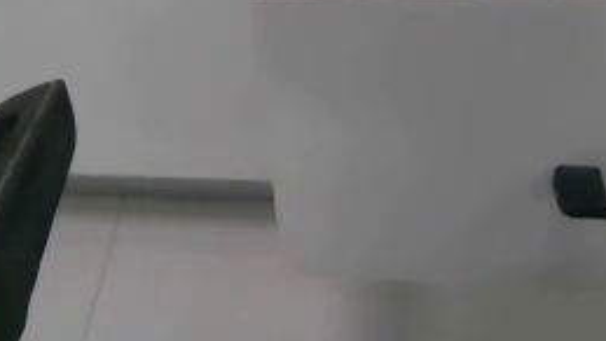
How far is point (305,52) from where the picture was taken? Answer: That's 30.6 centimetres.
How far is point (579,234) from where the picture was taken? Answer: That's 38.4 centimetres.
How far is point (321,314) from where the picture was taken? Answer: That's 79.8 centimetres.
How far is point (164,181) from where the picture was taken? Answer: That's 81.9 centimetres.
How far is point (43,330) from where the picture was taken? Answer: That's 81.5 centimetres.
